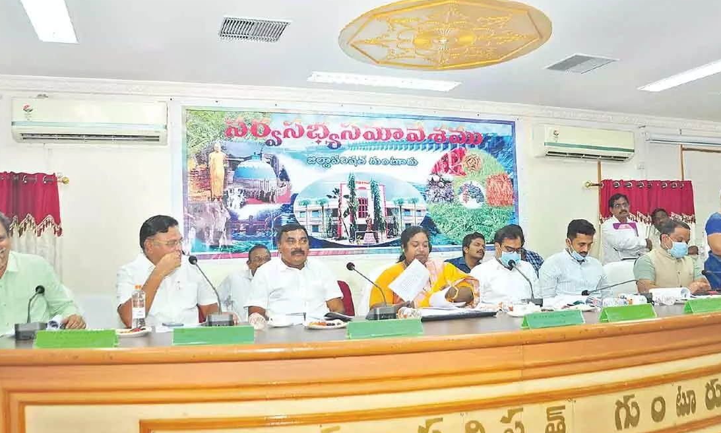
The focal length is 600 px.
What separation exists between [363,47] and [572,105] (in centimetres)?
413

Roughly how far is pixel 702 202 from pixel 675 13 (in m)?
4.32

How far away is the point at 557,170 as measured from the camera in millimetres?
6638

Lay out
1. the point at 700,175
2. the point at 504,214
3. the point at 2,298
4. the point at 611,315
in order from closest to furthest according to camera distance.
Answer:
the point at 611,315
the point at 2,298
the point at 504,214
the point at 700,175

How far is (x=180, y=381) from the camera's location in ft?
6.43

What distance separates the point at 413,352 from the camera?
207cm

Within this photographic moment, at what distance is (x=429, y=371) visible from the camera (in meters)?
2.08

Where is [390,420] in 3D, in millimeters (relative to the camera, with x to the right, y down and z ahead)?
(103, 692, 2030)

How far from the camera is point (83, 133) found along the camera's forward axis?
487cm

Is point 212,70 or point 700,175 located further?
point 700,175

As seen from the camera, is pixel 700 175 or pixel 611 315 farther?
pixel 700 175

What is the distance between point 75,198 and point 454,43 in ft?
11.8

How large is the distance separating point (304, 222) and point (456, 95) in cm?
196

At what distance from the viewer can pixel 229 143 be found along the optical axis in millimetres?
5376

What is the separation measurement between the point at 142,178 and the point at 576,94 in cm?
421

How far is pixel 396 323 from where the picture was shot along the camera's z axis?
2.16 metres

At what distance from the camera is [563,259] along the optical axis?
4.48 m

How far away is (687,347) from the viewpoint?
2614 mm

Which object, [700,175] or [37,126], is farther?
[700,175]

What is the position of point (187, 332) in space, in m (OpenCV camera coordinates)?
(-0.59, 0.40, 2.06)

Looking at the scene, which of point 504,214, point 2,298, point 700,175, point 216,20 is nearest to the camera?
point 2,298

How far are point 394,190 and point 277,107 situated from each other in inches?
54.3

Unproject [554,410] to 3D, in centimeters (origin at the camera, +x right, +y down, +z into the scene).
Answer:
(73, 73, 224)
